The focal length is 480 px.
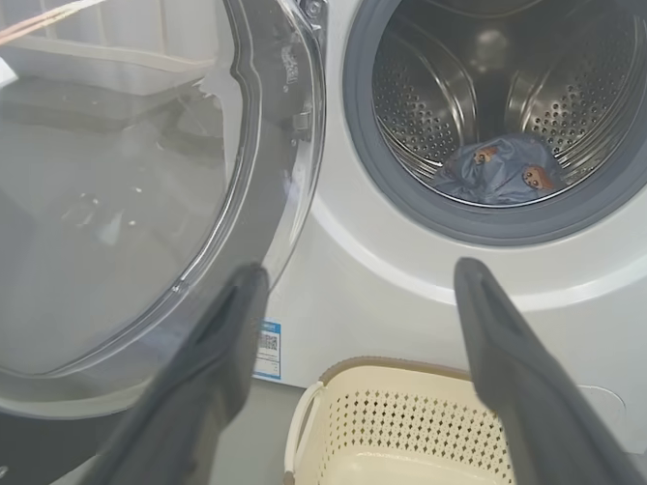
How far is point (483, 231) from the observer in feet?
1.643

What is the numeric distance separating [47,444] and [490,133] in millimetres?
675

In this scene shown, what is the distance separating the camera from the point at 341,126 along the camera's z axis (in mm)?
473

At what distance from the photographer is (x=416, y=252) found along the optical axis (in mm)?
531

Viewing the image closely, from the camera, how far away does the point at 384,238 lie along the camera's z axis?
530mm

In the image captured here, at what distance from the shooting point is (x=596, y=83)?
2.060ft

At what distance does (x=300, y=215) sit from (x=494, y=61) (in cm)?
52.6

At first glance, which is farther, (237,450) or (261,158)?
(237,450)

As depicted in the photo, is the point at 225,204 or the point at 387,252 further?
the point at 387,252

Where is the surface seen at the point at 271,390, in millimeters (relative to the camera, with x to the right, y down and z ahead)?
(-70, 207, 694)

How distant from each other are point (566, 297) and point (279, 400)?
403mm

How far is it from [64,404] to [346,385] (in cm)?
39.5

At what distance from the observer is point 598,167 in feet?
1.467

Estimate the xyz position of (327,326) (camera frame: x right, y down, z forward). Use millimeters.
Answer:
(7, 103, 598)

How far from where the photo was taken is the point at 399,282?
1.770 feet

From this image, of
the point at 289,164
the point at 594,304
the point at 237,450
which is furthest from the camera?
the point at 237,450

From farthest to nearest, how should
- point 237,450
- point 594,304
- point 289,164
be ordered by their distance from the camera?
point 237,450 > point 594,304 > point 289,164

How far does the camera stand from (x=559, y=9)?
60.2 centimetres

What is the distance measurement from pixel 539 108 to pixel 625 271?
0.336 m

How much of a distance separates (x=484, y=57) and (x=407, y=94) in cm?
13.5

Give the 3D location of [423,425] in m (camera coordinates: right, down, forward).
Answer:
(0.123, 0.223, 0.587)

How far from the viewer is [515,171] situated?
58.3 centimetres
